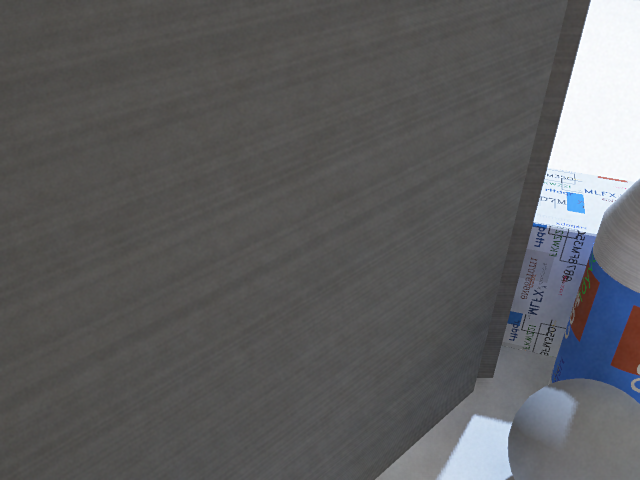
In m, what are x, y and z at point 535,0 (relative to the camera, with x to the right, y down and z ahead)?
(0.067, -0.074, 0.209)

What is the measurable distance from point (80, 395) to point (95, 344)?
0.012 metres

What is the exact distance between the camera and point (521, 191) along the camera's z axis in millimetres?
265

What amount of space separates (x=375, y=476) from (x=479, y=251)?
103 millimetres

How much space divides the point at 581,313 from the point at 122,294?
0.209m

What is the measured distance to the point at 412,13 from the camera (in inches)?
6.59

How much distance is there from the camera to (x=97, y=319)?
0.135m

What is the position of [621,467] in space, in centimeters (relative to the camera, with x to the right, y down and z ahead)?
(10.4, 7.8, 23.4)

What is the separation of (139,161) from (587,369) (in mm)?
225

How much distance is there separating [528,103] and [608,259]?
7.2cm

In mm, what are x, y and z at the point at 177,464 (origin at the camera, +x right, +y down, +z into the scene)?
(-37, 58, 175)

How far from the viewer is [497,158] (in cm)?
23.7

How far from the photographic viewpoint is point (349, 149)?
0.172 meters

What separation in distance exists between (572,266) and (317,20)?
218 mm

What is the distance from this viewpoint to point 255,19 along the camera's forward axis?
0.132 m

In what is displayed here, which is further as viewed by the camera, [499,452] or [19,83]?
[499,452]

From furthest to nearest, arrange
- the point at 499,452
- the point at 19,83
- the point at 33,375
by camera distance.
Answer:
the point at 499,452, the point at 33,375, the point at 19,83

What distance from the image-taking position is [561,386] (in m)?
0.259

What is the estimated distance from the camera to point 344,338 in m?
0.212

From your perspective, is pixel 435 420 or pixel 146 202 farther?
pixel 435 420

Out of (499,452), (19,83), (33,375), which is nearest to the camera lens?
(19,83)

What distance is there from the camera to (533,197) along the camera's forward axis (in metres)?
0.274

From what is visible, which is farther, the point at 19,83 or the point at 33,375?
the point at 33,375
